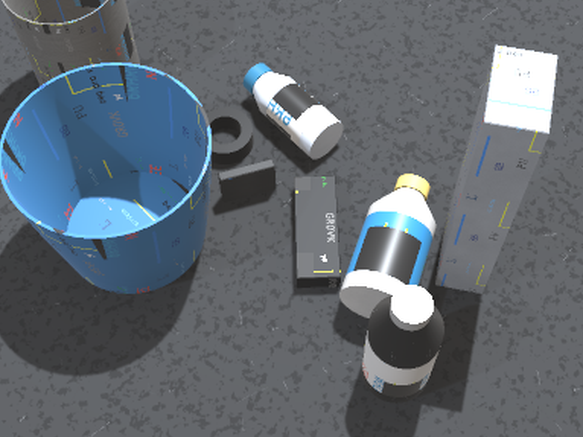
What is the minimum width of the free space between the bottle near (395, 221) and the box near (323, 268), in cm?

0.7

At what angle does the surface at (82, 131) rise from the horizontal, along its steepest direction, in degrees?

82

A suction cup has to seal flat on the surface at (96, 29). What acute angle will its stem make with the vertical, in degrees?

89

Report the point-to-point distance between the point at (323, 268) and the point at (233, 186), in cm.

11.5

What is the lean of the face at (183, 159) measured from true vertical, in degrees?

9

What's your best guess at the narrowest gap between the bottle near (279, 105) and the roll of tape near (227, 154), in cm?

1.4

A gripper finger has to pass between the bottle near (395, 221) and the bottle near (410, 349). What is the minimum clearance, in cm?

1.1

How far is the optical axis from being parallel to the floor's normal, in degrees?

30

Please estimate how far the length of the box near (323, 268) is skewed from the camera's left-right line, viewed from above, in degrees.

89

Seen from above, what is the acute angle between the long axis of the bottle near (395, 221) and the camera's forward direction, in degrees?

20

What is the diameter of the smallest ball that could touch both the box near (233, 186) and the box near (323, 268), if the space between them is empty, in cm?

1.7

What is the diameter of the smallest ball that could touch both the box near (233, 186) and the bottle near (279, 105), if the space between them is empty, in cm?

3.6

